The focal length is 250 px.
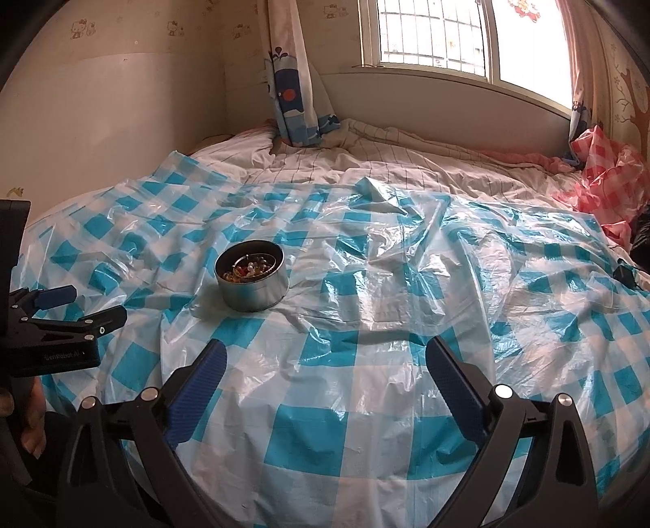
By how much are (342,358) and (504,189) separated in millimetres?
814

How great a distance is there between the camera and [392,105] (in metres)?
0.93

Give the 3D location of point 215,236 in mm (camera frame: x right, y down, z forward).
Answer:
(-203, -66, 423)

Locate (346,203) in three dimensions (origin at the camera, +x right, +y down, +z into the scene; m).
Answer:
(0.048, -0.163, 0.575)

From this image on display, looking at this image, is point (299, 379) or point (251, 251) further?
point (251, 251)

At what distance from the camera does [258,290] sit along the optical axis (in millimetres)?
294

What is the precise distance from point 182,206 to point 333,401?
0.58 metres

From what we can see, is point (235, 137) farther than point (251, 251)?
Yes

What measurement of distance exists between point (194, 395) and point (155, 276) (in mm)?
368

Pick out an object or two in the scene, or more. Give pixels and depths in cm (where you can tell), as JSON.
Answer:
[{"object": "round metal tin", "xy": [252, 284], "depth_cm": 28.6}, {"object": "window", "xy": [447, 36]}, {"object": "crumpled pink checked plastic bag", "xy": [605, 182]}, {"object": "curtain", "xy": [293, 89], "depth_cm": 83.3}, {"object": "blue-and-white checked plastic sheet", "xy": [365, 406], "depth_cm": 17.8}, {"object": "striped quilt", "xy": [406, 162], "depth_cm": 81.9}]

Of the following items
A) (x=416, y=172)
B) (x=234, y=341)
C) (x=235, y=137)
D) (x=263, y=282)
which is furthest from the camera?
(x=235, y=137)

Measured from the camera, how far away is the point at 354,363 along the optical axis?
229 mm

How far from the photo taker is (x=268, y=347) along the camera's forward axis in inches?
9.89

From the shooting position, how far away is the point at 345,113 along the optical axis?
3.274ft

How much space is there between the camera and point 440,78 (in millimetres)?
797

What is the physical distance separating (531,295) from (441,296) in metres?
0.14

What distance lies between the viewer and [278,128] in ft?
3.15

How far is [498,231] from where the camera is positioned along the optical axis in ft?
1.27
